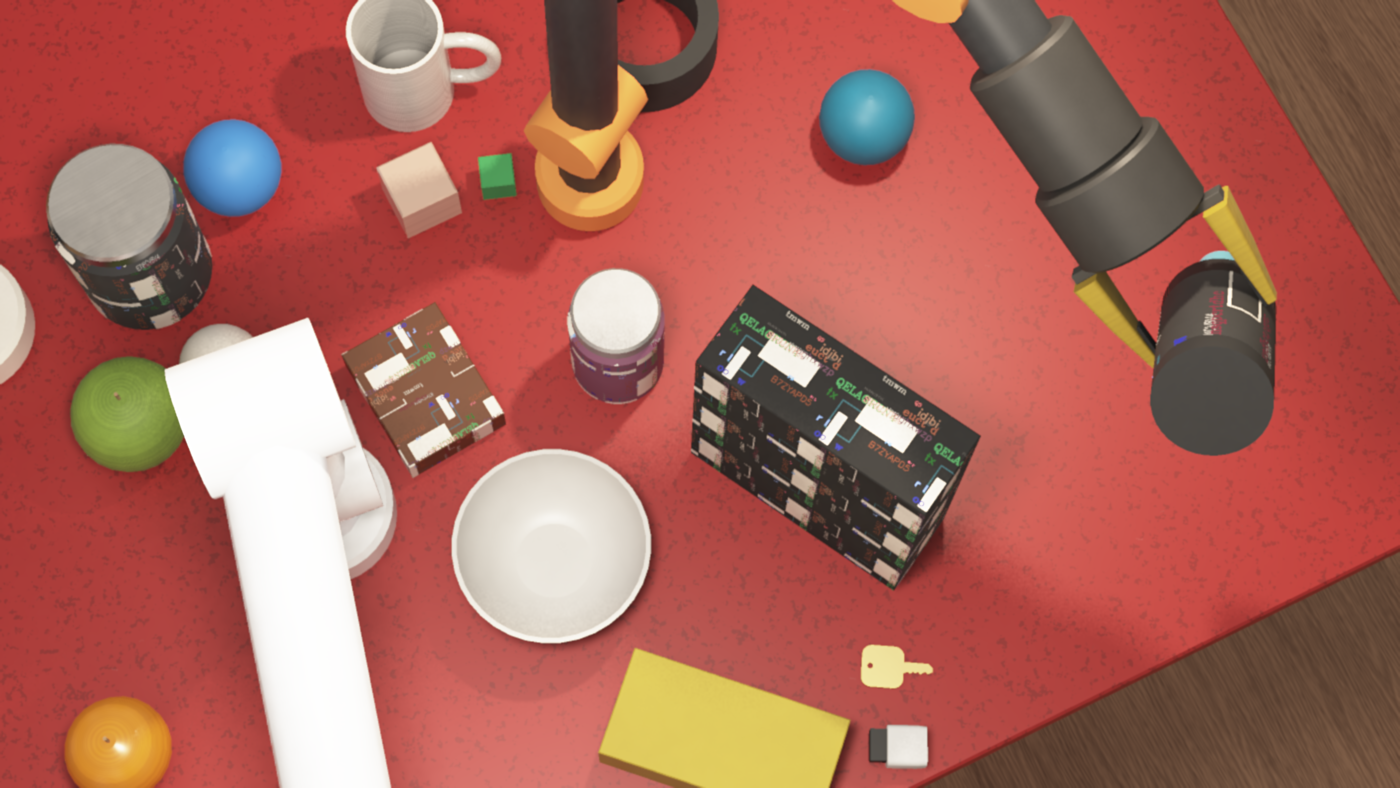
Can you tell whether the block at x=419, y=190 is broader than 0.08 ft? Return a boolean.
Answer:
true
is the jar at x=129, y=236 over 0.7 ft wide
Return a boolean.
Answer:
false
